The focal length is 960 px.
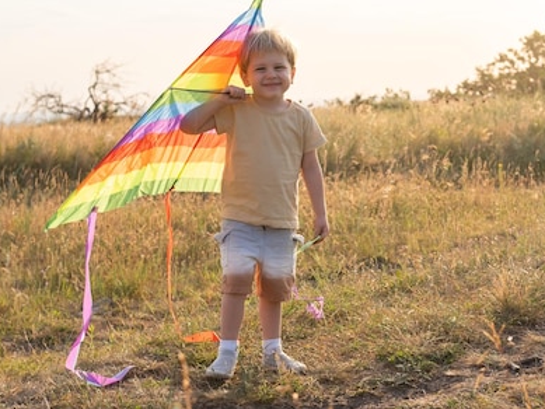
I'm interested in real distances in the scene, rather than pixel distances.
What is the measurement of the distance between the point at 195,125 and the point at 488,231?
356cm

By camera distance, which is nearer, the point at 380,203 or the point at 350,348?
the point at 350,348

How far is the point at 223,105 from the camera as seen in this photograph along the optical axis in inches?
198

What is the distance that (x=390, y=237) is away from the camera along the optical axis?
7.89 m

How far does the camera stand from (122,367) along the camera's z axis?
17.1 feet

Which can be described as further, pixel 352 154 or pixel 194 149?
pixel 352 154

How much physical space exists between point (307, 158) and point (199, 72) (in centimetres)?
74

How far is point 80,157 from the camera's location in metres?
12.5

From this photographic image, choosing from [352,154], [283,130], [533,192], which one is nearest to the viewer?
[283,130]

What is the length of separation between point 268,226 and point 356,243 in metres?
2.90

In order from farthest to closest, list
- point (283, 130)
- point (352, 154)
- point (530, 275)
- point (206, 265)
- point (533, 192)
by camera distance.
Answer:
point (352, 154) > point (533, 192) > point (206, 265) > point (530, 275) > point (283, 130)

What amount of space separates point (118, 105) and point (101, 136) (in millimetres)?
4147

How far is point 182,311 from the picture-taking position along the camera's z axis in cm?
661

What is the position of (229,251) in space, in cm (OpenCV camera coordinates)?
(-22, 24, 491)

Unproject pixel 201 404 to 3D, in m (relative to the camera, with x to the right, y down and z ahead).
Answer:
(-0.33, 0.94, 4.59)

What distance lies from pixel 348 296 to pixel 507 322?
4.45ft

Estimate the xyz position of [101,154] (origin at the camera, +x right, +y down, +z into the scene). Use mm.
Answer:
(-2210, -646, 12667)

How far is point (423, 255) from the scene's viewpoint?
287 inches

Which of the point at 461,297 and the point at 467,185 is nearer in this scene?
the point at 461,297

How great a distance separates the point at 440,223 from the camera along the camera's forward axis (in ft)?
27.3

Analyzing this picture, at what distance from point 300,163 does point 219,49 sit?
0.76 m

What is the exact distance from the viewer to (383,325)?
5.35m

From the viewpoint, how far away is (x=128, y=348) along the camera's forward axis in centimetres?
555
